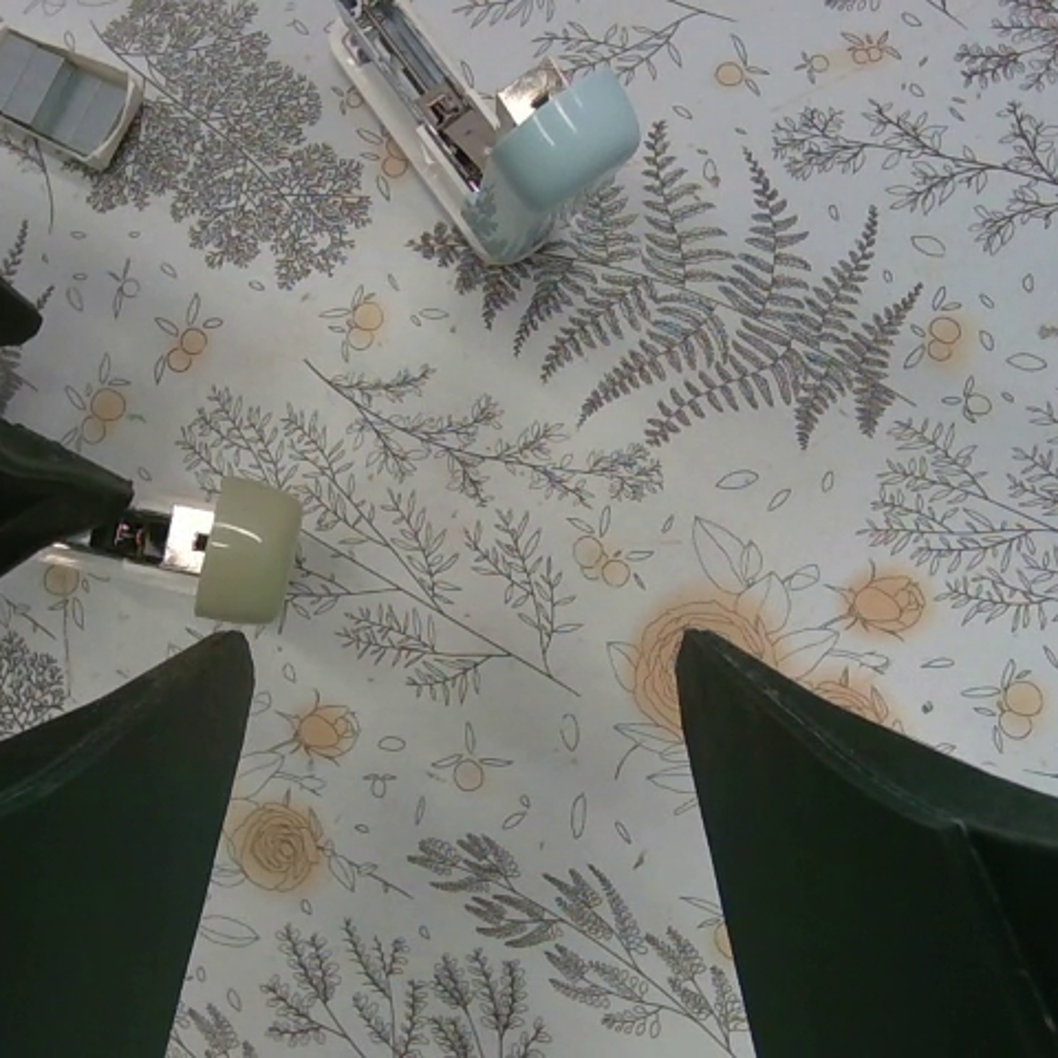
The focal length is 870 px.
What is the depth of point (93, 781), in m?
0.088
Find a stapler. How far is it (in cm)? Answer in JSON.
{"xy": [505, 166], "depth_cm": 17.0}
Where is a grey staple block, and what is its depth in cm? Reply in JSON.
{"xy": [45, 65], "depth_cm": 29.9}
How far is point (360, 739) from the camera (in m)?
0.269
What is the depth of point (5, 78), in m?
0.301
